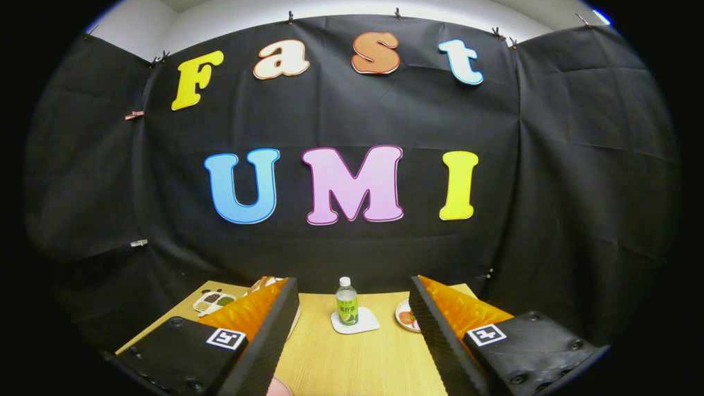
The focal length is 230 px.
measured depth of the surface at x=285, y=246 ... 836 millimetres
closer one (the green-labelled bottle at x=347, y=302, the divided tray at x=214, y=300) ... the green-labelled bottle
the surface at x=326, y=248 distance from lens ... 836 millimetres
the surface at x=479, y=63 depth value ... 711 millimetres
